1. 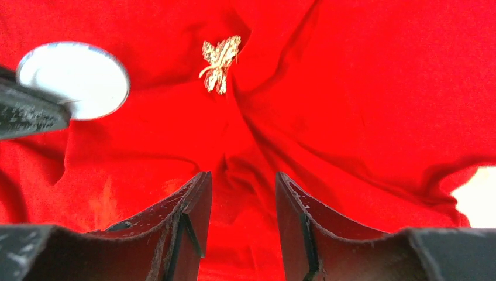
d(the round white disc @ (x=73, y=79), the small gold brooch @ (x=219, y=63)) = 8 centimeters.
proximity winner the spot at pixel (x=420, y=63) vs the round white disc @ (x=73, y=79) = The round white disc @ (x=73, y=79).
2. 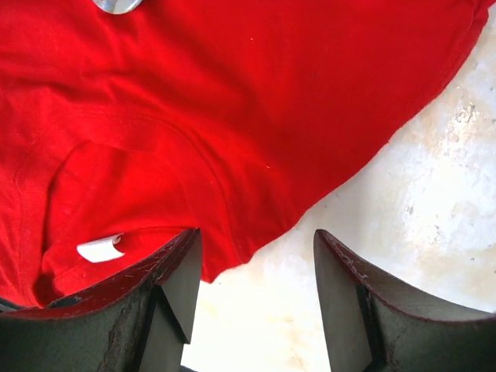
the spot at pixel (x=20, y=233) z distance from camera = 25 centimeters.
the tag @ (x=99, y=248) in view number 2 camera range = 21 centimeters.
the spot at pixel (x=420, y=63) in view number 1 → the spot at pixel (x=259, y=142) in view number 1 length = 12 centimeters.
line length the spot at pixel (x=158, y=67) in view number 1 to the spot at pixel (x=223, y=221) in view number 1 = 12 centimeters.
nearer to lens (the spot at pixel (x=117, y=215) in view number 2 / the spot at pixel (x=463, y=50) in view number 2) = The spot at pixel (x=463, y=50) in view number 2.
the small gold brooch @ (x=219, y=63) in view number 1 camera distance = 17 centimeters.
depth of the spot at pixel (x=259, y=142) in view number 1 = 18 centimeters.
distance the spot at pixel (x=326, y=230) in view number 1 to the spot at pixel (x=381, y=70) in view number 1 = 14 centimeters.
